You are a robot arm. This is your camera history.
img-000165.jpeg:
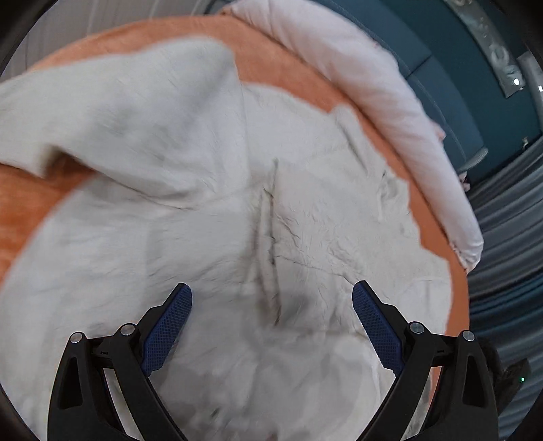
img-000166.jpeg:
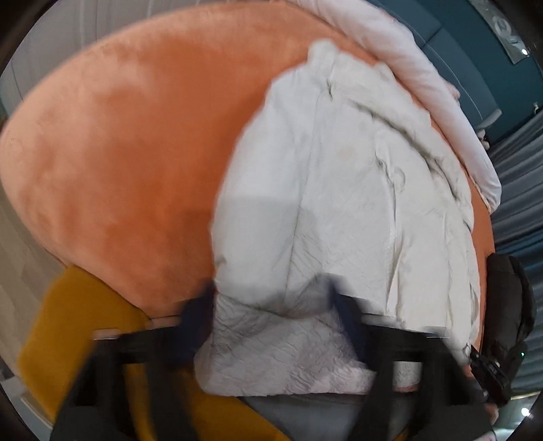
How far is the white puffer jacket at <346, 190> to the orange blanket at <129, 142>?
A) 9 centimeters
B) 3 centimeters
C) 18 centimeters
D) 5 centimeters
C
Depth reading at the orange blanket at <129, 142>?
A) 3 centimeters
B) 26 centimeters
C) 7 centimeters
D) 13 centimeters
D
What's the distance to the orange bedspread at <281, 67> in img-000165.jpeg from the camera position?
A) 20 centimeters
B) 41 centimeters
B
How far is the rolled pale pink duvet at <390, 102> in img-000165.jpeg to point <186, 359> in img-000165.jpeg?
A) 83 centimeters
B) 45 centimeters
A
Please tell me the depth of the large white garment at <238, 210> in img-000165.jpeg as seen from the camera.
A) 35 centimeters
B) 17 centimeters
B
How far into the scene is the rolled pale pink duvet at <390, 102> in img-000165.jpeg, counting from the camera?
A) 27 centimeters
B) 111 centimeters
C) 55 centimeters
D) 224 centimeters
C
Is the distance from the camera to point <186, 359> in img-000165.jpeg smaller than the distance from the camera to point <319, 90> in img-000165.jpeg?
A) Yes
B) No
A
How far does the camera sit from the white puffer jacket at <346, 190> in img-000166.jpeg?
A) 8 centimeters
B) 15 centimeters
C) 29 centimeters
B
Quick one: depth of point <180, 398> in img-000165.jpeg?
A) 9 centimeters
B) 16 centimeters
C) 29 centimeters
A
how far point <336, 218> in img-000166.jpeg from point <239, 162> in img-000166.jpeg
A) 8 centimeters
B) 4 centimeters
A
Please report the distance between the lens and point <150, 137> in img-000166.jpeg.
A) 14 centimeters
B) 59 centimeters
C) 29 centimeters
A
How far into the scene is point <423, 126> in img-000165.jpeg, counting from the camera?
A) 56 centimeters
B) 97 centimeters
A
